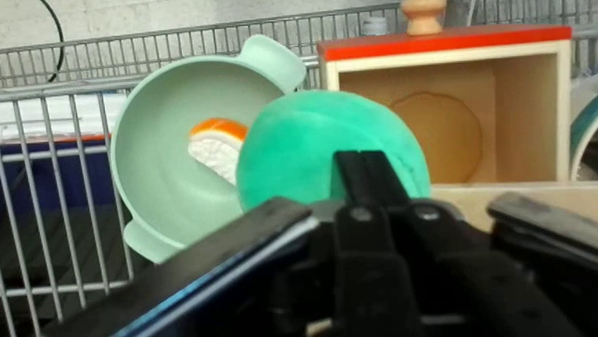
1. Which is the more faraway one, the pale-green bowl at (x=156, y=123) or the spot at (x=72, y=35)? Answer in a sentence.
In terms of distance to the camera, between the pale-green bowl at (x=156, y=123) and the spot at (x=72, y=35) the larger belongs to the spot at (x=72, y=35).
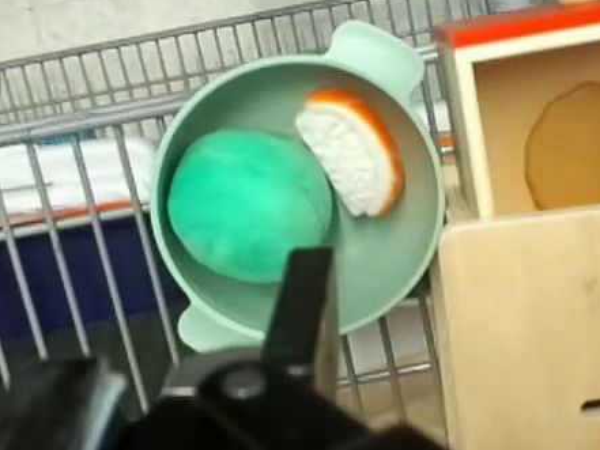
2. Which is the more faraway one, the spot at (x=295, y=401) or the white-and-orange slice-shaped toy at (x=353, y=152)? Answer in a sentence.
In terms of distance to the camera, between the spot at (x=295, y=401) and the white-and-orange slice-shaped toy at (x=353, y=152) the larger belongs to the white-and-orange slice-shaped toy at (x=353, y=152).
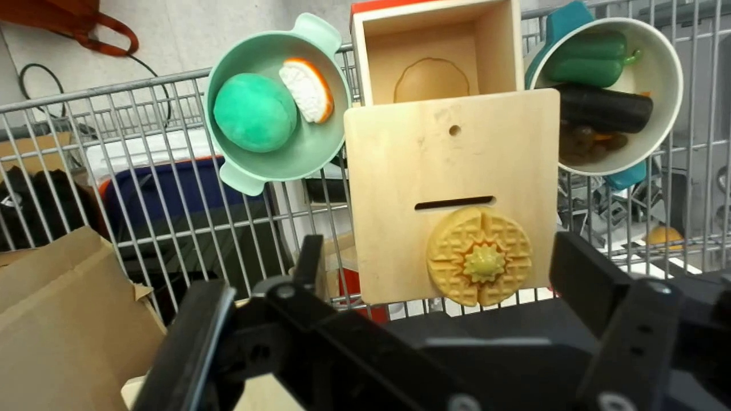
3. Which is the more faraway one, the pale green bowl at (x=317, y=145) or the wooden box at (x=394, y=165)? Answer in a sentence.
In terms of distance to the camera, between the pale green bowl at (x=317, y=145) and the wooden box at (x=394, y=165) the larger belongs to the pale green bowl.
